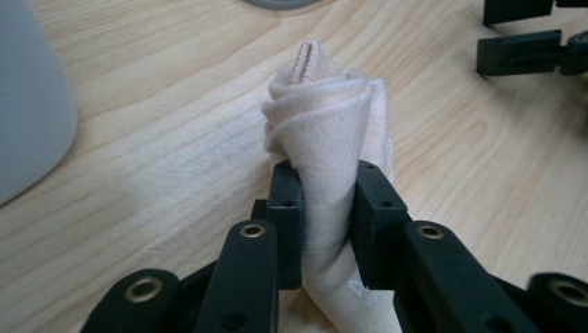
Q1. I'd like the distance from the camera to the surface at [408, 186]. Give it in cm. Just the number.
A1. 14.3

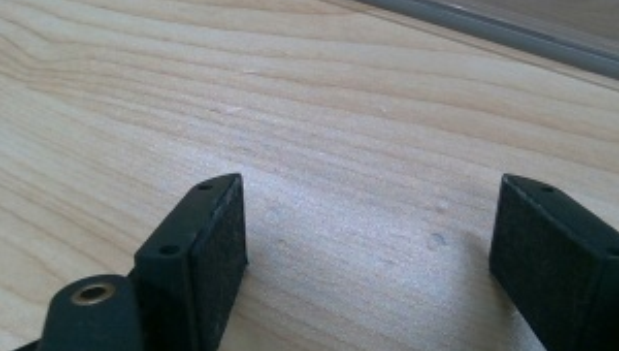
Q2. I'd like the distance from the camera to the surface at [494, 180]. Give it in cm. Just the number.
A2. 11.4

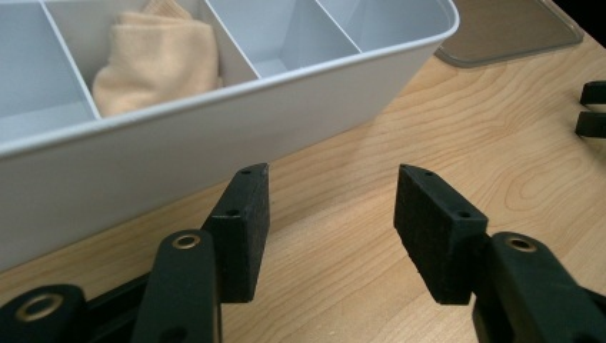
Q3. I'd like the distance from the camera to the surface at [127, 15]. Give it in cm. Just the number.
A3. 12.8

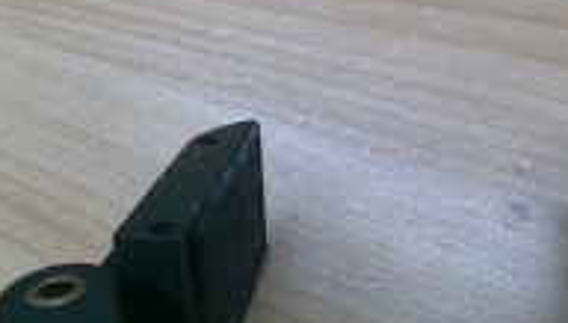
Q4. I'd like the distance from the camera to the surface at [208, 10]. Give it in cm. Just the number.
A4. 13.5

